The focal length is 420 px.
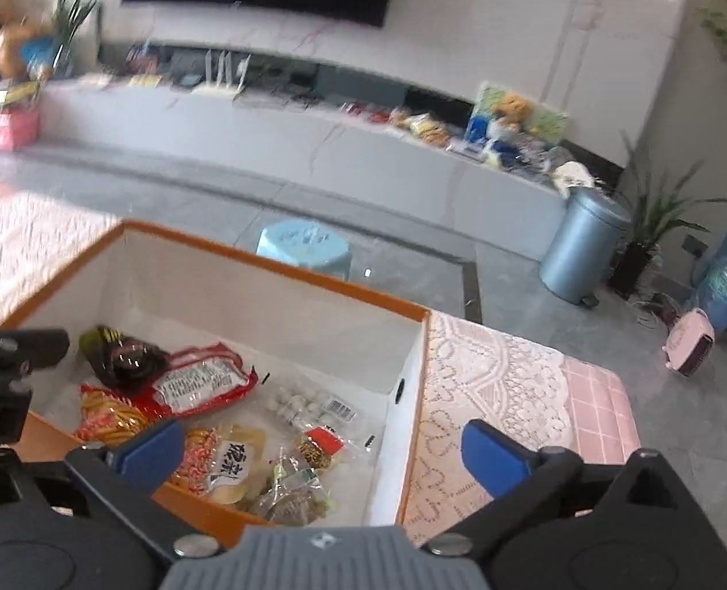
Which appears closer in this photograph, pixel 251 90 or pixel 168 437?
pixel 168 437

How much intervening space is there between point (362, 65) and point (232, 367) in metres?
1.59

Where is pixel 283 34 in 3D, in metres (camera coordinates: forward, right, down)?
(1.537, -0.305, -1.088)

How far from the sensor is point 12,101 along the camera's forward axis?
1.37 m

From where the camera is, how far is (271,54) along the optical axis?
5.258ft

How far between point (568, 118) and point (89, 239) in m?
1.76

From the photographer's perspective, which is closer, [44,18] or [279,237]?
[279,237]

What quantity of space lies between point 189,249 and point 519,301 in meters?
1.27

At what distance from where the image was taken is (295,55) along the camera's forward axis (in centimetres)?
159.7

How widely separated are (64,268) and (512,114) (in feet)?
5.49

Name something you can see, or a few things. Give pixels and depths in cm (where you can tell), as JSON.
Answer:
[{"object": "orange box", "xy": [274, 269], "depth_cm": 35.1}, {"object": "lace-covered table", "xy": [493, 375]}, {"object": "snacks", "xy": [202, 384], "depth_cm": 32.6}, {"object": "blue stool", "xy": [305, 246], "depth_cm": 107.3}]

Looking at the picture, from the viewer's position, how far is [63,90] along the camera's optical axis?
1477 mm

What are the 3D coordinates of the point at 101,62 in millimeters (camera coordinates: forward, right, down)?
(1631, -1269, -1198)

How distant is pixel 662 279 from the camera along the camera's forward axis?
184.6cm

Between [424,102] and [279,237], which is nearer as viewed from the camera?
[279,237]

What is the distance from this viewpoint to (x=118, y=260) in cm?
35.6

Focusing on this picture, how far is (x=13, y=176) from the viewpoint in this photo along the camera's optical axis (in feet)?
4.41

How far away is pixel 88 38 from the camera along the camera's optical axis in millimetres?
1515
